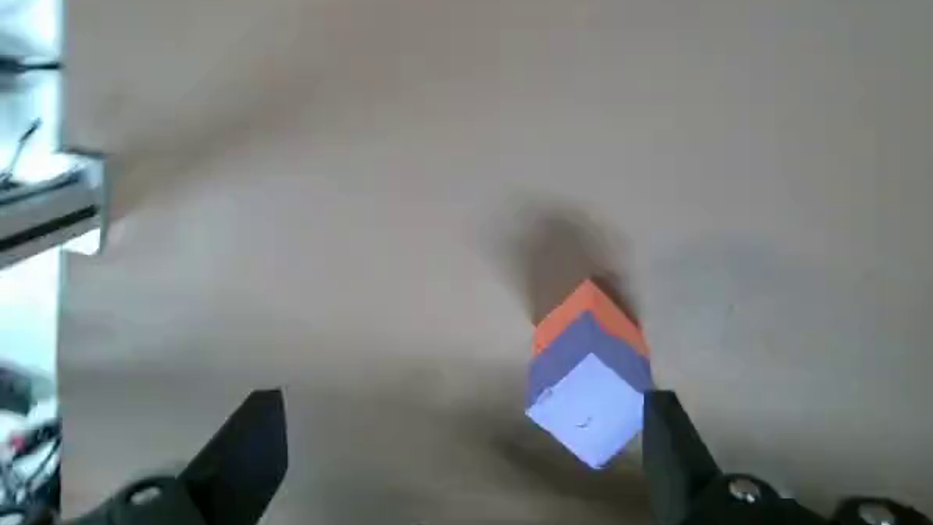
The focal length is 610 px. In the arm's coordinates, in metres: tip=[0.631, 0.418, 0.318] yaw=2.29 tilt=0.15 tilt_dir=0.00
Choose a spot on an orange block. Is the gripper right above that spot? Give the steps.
Orange block: pixel (588, 297)
Going straight down, the gripper lands at: (532, 162)
Error right in the picture ≈ 0.043 m
Error up in the picture ≈ -0.096 m
Picture right, in the arm's axes = (cos(yaw), sin(yaw)) = (cos(2.29), sin(2.29)) = (-0.659, 0.752)
Picture up, in the arm's axes = (-sin(yaw), cos(yaw)) = (-0.752, -0.659)
Move = error right * picture right + error up * picture up = 0.043 * (-0.659, 0.752) + (-0.096) * (-0.752, -0.659) = (0.044, 0.096) m
Goal = tip + move = (0.631, 0.418) + (0.044, 0.096) = (0.675, 0.514) m
Length of the move = sqrt(0.044^2 + 0.096^2) = 0.106 m
Lined up (within 0.02 m)? 0.106 >= 0.02, so no
